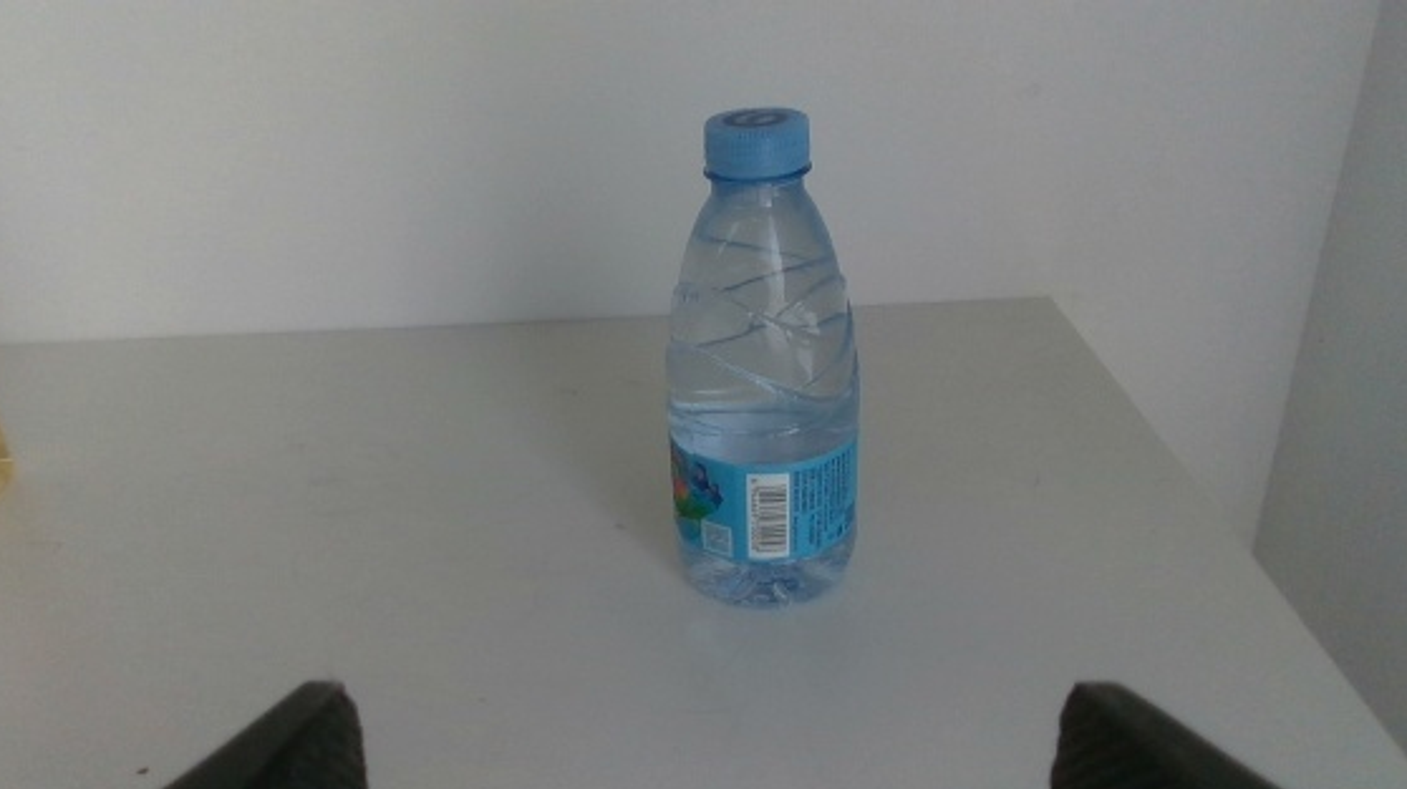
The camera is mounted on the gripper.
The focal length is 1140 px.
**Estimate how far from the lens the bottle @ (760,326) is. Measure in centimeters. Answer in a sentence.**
The camera sees the bottle @ (760,326) at a depth of 35.3 cm.

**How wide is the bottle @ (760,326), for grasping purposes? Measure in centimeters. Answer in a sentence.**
The real-world width of the bottle @ (760,326) is close to 6.2 cm.

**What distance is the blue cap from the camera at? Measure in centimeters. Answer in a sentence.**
Along the camera's viewing axis, the blue cap is 32.4 cm out.

